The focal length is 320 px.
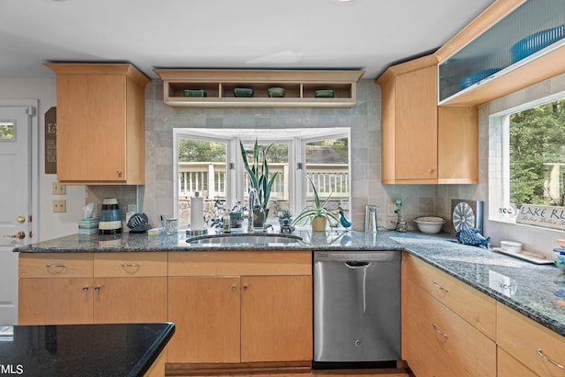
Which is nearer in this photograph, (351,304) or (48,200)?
(351,304)

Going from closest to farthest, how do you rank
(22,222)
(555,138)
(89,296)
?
(555,138) → (89,296) → (22,222)

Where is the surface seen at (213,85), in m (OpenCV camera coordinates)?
(-0.60, -0.89, 2.77)

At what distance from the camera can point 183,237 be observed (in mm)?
2525

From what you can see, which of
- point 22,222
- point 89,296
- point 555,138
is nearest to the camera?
point 555,138

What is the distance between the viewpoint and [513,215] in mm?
2066

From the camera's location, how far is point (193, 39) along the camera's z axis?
2114 mm

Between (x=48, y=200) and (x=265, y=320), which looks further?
(x=48, y=200)

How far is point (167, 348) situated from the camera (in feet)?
7.05

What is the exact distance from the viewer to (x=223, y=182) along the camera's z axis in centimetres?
309

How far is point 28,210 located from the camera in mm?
2849

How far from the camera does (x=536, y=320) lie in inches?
39.6

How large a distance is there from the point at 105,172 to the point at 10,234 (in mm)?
1185

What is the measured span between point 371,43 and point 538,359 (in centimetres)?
195

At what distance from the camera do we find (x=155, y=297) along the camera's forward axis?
7.01 ft

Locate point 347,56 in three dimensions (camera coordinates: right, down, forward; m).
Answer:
(0.49, -0.99, 2.37)

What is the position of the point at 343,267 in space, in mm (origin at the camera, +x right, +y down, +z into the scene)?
(414, 531, 2125)

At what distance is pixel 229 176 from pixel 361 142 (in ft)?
4.21

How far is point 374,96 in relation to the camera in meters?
2.86

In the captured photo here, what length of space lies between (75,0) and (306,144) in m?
2.01

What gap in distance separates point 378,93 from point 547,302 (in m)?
2.18

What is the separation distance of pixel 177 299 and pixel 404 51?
2370mm

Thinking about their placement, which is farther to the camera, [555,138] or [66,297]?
[66,297]
